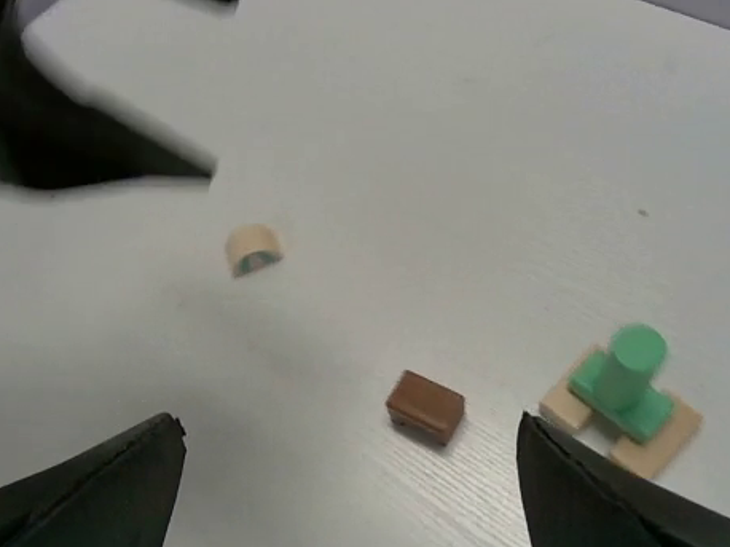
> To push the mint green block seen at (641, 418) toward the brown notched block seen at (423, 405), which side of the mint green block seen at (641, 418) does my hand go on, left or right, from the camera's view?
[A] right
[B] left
[A]
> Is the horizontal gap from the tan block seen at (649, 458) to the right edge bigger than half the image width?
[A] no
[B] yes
[A]
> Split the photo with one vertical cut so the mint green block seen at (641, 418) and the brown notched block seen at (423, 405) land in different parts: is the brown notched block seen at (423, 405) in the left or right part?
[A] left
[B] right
[A]
